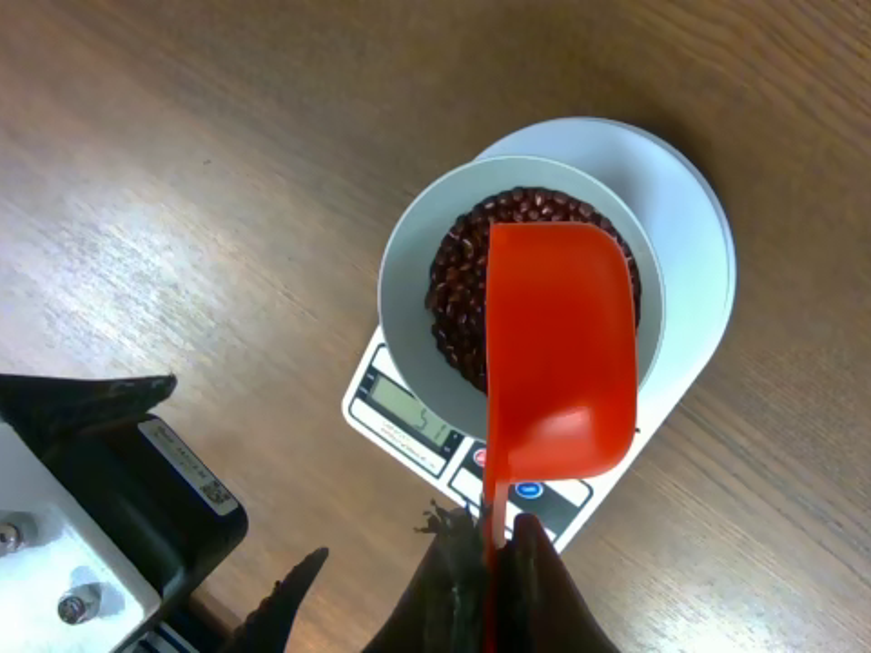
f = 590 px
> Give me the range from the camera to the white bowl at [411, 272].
~26.6 cm
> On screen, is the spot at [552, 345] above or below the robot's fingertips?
Above
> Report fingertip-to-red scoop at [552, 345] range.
~3.4 cm
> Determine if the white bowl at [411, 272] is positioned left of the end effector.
Yes
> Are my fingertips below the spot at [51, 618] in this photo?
No
